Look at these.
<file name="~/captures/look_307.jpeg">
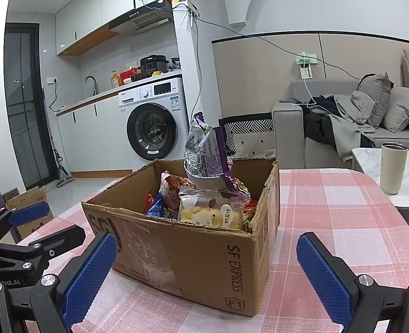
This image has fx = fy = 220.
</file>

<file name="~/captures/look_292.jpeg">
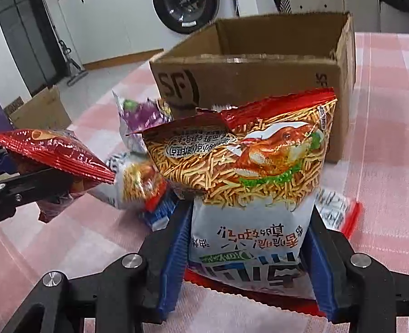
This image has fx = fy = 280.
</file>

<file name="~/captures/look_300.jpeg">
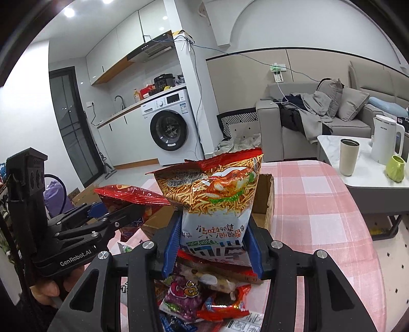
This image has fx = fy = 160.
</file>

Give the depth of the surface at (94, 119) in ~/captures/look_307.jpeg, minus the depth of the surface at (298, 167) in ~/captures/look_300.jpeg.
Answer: 1.67 metres
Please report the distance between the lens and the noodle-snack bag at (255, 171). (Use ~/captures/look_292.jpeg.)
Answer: 0.08 metres
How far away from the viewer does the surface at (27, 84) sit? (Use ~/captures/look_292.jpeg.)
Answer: 2.28 metres
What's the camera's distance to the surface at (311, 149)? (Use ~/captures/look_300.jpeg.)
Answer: 1.16 metres
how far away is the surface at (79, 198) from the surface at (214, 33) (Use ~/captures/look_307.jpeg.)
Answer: 2.14 metres
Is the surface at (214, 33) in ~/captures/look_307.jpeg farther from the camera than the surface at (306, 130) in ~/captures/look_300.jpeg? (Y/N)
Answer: Y
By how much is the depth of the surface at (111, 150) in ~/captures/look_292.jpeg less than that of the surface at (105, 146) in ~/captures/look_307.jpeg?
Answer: 1.80 metres
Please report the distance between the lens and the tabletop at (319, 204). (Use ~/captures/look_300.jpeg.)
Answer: 0.30 metres
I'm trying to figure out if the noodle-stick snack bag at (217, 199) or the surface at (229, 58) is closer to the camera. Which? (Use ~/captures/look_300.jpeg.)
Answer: the noodle-stick snack bag at (217, 199)
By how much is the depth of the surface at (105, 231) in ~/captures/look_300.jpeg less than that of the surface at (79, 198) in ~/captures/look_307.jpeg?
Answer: 1.79 metres
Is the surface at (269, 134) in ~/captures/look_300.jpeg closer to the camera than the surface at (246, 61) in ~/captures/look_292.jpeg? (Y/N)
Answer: N
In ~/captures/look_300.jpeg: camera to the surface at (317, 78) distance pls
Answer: 1.32 metres
